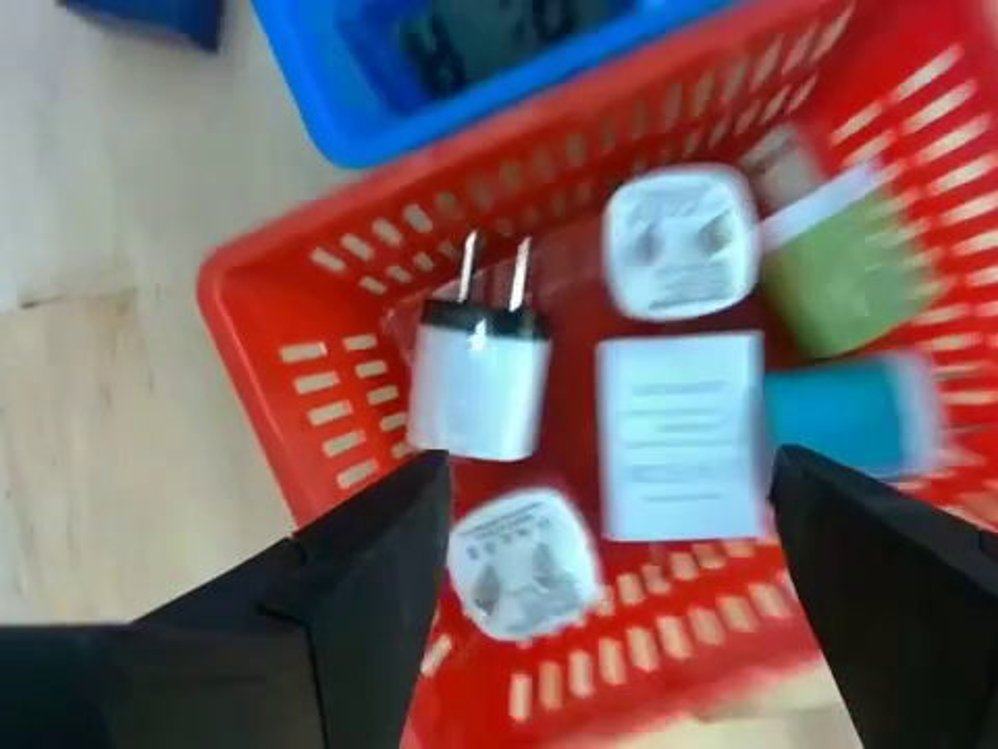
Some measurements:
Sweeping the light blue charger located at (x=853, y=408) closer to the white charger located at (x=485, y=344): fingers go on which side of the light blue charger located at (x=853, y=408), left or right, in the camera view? right
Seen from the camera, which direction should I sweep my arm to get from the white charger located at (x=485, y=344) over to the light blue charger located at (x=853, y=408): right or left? right
